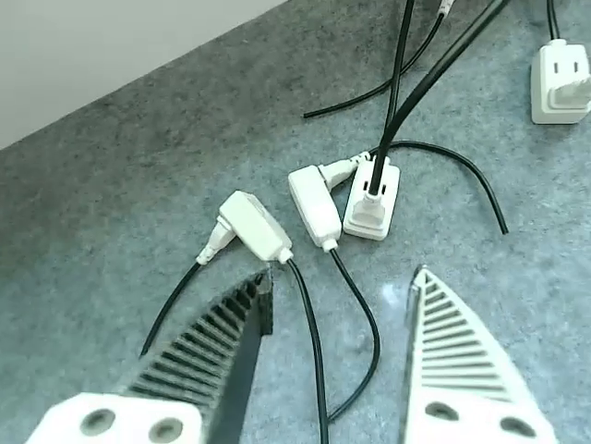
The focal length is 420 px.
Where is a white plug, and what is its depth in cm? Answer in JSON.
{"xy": [560, 76], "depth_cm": 26.8}
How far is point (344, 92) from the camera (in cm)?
32.0
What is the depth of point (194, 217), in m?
0.316
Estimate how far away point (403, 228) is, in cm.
28.9
